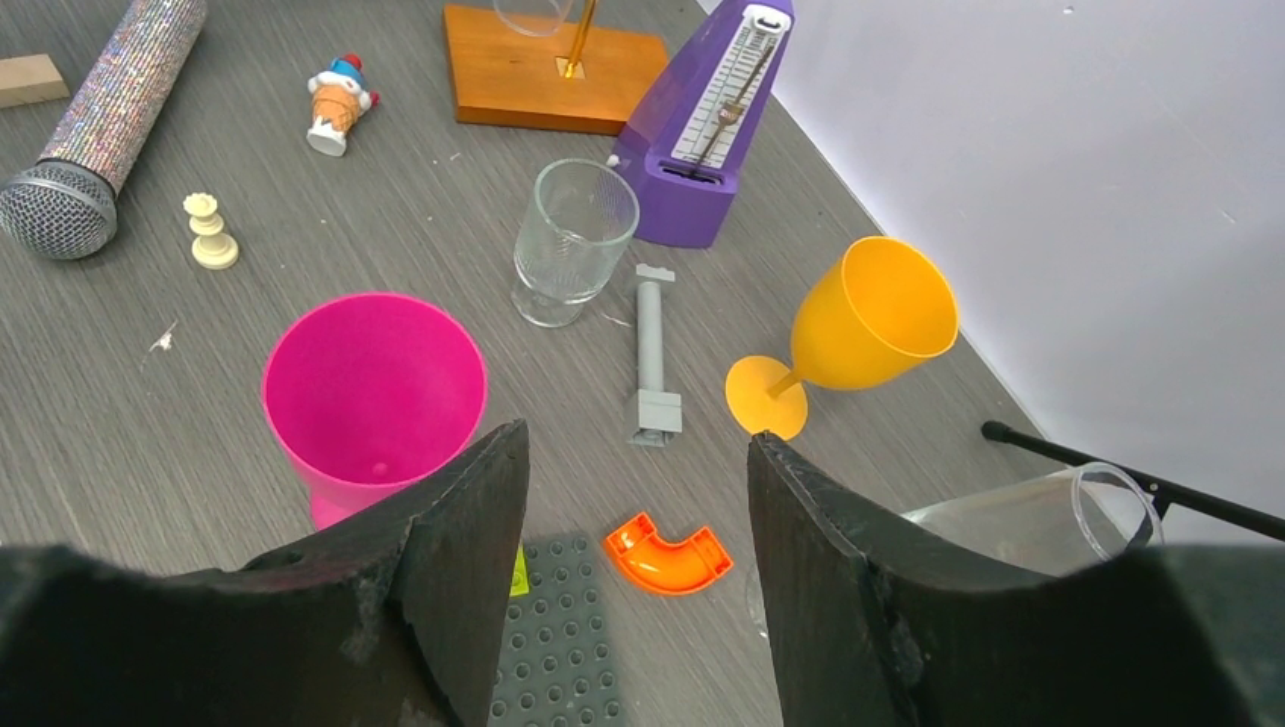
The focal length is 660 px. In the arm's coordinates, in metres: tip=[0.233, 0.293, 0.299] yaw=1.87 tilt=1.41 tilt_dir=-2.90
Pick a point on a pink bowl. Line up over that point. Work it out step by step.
Pink bowl: at (376, 364)
Where the gripper would land: (473, 622)
Error right in the image ≈ -0.072 m
Error up in the image ≈ 0.092 m
Image right, in the arm's axes = (cos(yaw), sin(yaw)) = (cos(1.87), sin(1.87)) = (-0.295, 0.956)
Image up, in the arm's axes = (-sin(yaw), cos(yaw)) = (-0.956, -0.295)
Move = error right * image right + error up * image up = -0.072 * (-0.295, 0.956) + 0.092 * (-0.956, -0.295) = (-0.067, -0.096) m
New position = tip + move = (0.233, 0.293) + (-0.067, -0.096) = (0.166, 0.197) m
Distance to move = sqrt((-0.067)^2 + (-0.096)^2) = 0.117 m
Already lined up (within 0.02 m)? 0.117 >= 0.02, so no
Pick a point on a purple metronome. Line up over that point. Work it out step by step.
Purple metronome: at (684, 140)
Where the gripper would land: (473, 622)
Error right in the image ≈ 0.100 m
Error up in the image ≈ 0.337 m
Image right, in the arm's axes = (cos(yaw), sin(yaw)) = (cos(1.87), sin(1.87)) = (-0.295, 0.956)
Image up, in the arm's axes = (-sin(yaw), cos(yaw)) = (-0.956, -0.295)
Move = error right * image right + error up * image up = 0.100 * (-0.295, 0.956) + 0.337 * (-0.956, -0.295) = (-0.352, -0.004) m
New position = tip + move = (0.233, 0.293) + (-0.352, -0.004) = (-0.119, 0.289) m
Distance to move = sqrt((-0.352)^2 + (-0.004)^2) = 0.352 m
Already lined up (within 0.02 m)? 0.352 >= 0.02, so no
